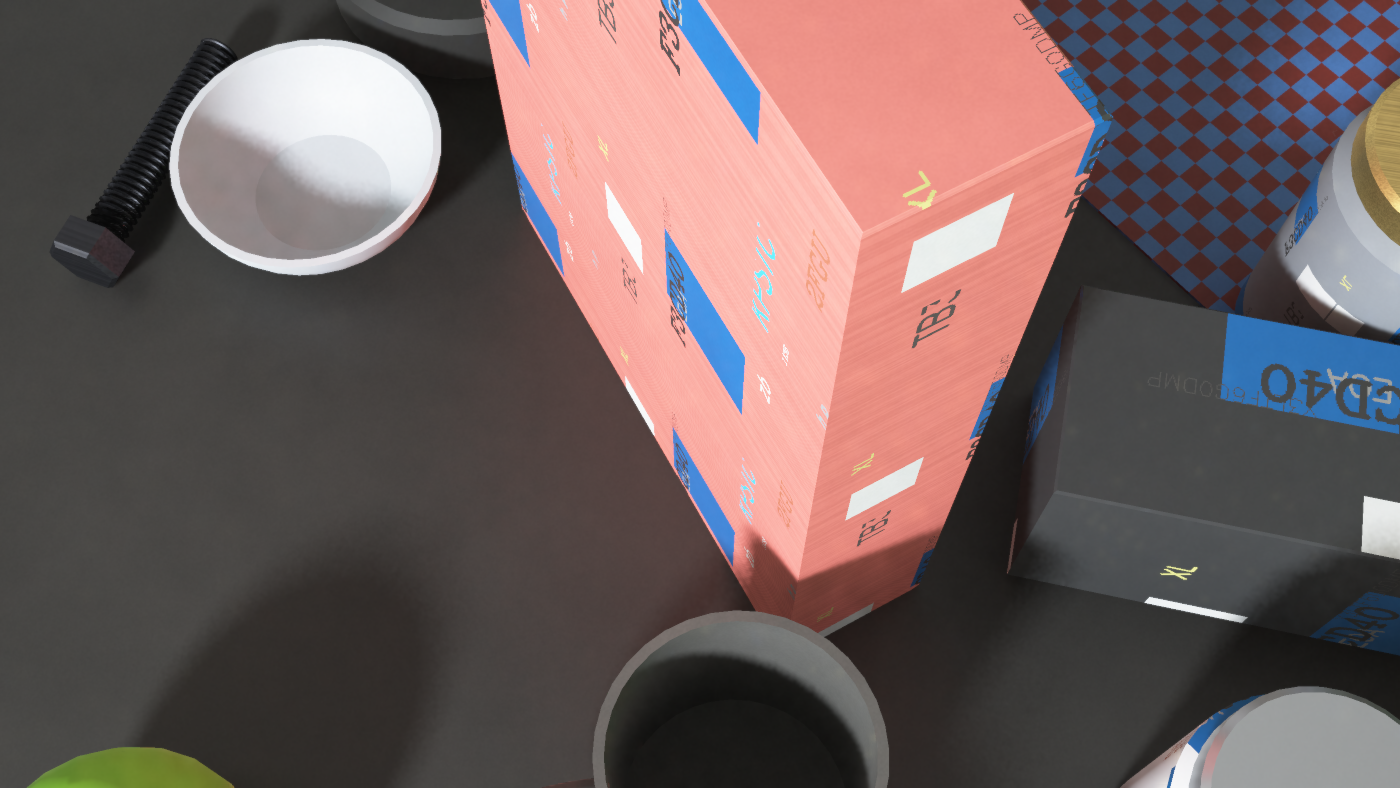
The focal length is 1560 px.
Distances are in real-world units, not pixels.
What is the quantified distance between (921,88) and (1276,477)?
0.234 meters

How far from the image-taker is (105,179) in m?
0.591

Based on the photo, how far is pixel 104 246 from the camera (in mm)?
554

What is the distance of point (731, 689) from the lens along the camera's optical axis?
0.492 meters

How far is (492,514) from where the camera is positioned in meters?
0.535

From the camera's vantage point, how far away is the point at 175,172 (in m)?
0.555

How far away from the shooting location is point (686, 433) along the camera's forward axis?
48.9cm

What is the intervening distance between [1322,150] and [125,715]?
476mm

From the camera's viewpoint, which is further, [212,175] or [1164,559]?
[212,175]

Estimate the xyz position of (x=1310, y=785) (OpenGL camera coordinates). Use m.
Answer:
(0.150, -0.096, -0.383)

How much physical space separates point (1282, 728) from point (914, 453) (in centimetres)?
11.4

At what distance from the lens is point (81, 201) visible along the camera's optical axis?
0.587 m

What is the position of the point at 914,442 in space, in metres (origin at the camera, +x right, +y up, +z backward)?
(0.053, -0.012, -0.382)

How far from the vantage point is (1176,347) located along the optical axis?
1.554 feet

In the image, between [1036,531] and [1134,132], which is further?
[1134,132]

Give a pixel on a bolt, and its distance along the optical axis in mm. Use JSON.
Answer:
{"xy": [135, 179], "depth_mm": 569}

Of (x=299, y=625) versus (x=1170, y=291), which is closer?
(x=299, y=625)

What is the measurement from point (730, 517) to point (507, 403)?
108 millimetres
